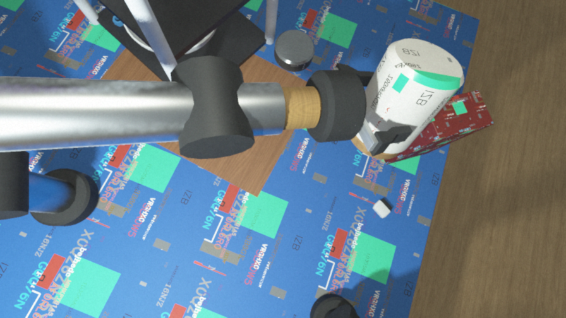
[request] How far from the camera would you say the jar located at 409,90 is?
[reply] 290 mm
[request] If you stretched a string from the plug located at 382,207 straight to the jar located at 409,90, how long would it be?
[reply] 308 mm
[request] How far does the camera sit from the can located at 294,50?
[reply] 578 mm
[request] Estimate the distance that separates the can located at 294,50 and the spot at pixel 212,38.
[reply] 176 mm
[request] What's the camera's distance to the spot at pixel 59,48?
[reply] 568 mm
